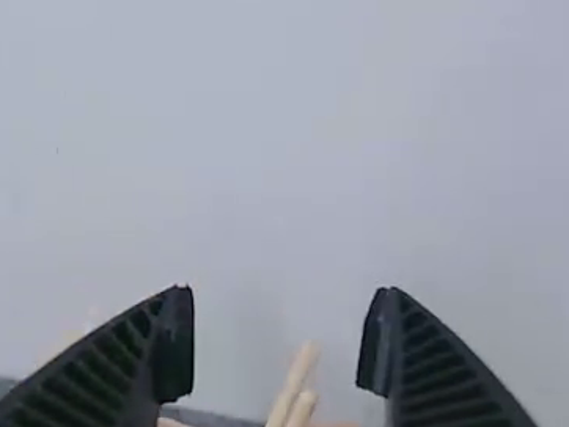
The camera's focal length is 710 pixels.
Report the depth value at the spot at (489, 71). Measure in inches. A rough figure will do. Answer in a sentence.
The spot at (489, 71) sits about 12 inches away.
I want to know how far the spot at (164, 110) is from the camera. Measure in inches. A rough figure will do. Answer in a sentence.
It's about 13 inches away.
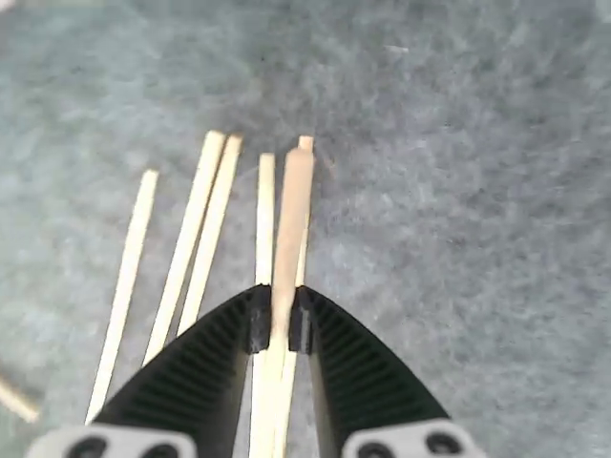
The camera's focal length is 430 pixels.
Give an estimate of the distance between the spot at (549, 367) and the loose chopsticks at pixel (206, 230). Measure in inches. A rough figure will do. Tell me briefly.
approx 6 inches
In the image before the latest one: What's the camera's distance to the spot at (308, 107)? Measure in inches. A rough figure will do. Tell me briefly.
Maybe 13 inches.
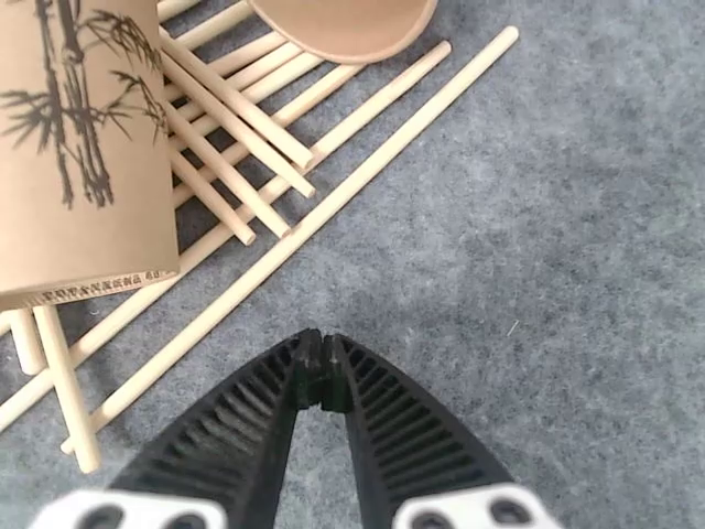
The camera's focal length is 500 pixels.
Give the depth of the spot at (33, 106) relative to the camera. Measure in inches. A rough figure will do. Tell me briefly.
4 inches, roughly.
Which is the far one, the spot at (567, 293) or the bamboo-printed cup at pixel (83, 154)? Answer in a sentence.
The farther one is the spot at (567, 293).
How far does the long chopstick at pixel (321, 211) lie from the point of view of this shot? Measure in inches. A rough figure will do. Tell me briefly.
6 inches or so.
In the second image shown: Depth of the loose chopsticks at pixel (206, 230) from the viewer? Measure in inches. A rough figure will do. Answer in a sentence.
It's 7 inches away.
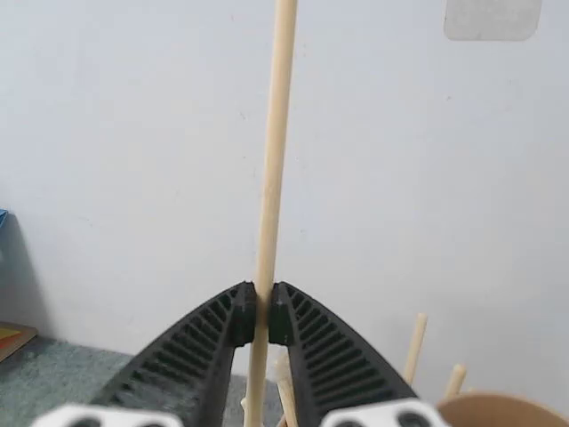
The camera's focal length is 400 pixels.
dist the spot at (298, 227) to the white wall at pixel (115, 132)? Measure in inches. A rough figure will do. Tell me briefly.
~7 inches
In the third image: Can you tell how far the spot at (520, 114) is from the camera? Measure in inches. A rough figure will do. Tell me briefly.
Maybe 6 inches.
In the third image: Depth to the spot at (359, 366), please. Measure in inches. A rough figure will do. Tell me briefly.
5 inches from the camera.
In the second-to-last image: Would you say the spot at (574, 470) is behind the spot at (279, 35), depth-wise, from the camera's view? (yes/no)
No.
